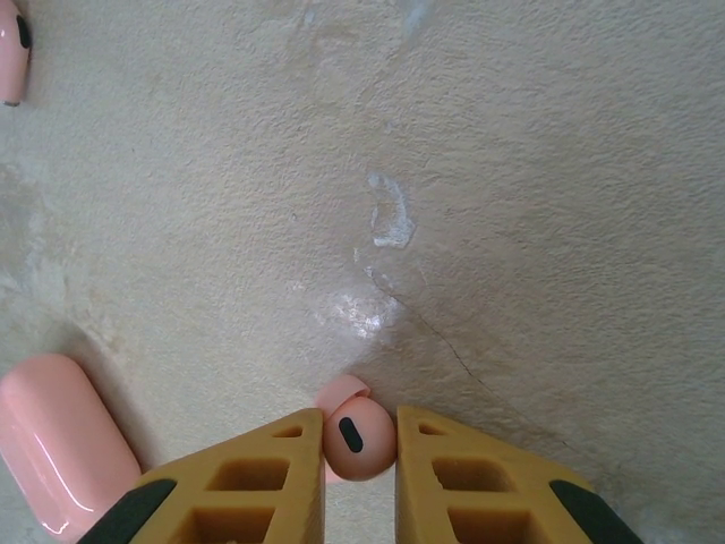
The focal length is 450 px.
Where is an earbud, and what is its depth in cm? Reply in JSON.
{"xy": [358, 431], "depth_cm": 8.6}
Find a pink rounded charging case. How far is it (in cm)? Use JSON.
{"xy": [69, 458], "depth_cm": 13.1}
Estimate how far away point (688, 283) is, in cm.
6.6
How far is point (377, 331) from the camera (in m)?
0.093
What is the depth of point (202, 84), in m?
0.101
